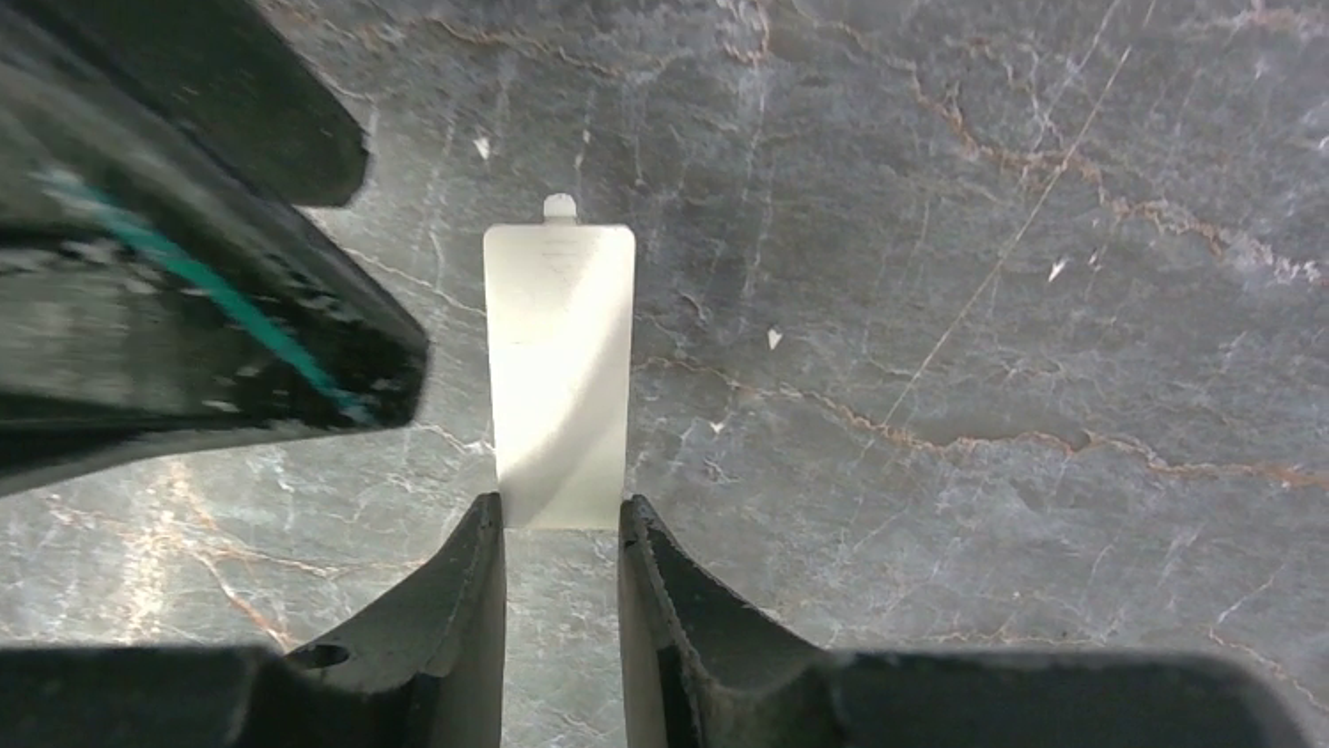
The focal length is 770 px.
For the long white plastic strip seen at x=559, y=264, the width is 2.4 cm.
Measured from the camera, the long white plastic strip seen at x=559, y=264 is 12.2 cm away.
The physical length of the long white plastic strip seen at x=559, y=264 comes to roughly 6.2 cm.
